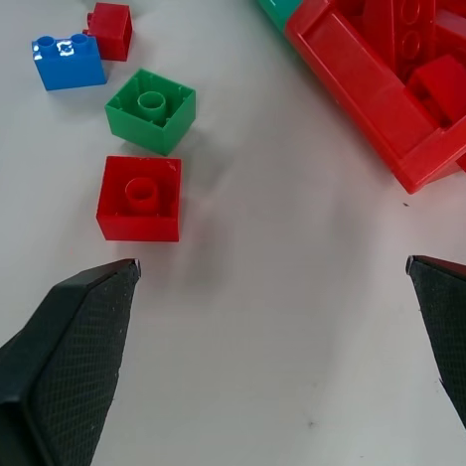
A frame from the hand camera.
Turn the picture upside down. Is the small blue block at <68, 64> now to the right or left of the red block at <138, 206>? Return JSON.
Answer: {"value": "right"}
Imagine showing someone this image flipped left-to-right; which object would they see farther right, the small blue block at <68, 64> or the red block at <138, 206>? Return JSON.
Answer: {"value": "the small blue block"}
